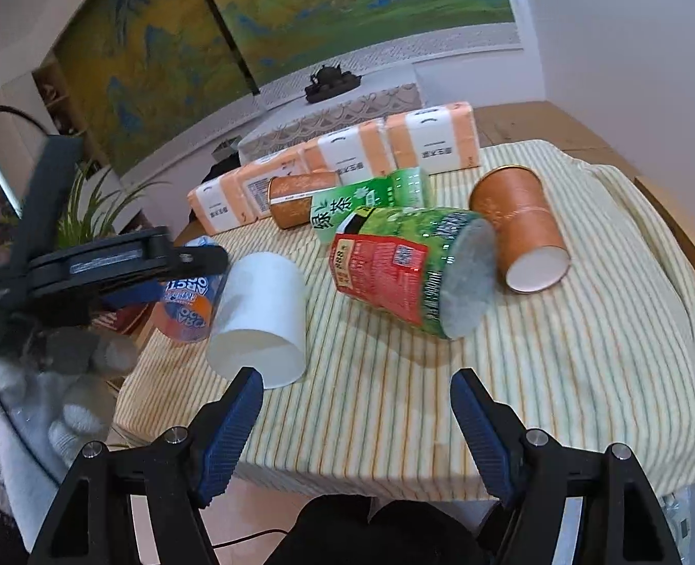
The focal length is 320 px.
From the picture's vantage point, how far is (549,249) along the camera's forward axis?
0.602 feet

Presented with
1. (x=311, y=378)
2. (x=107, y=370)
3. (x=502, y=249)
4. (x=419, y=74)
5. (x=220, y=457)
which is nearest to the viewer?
(x=220, y=457)

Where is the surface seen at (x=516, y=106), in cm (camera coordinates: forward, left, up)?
(132.5, -89.4, 94.7)

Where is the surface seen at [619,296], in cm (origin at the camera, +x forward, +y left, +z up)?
(17.6, -21.0, -1.0)

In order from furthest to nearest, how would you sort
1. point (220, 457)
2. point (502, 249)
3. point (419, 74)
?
point (419, 74)
point (502, 249)
point (220, 457)

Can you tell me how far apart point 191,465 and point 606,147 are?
1411mm

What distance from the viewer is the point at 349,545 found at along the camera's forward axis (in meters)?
0.287

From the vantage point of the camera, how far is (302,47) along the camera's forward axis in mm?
1357

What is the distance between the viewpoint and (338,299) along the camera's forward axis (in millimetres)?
293

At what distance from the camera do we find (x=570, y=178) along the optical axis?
29.7 cm

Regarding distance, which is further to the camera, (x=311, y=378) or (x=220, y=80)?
(x=220, y=80)

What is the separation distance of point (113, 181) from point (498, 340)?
2.900 m

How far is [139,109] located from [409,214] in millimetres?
2385

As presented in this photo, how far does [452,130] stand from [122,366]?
0.405 m

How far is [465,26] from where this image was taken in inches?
44.75

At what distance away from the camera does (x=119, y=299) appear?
19.8 centimetres

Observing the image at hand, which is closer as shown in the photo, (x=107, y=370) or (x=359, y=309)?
(x=107, y=370)

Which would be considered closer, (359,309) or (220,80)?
(359,309)

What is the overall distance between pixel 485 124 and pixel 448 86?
1.225 feet

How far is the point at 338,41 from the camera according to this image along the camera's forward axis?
51.81 inches

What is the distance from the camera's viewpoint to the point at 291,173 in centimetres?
42.1

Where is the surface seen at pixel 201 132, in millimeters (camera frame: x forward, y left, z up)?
(1746, 960, 983)

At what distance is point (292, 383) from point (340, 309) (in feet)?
0.261
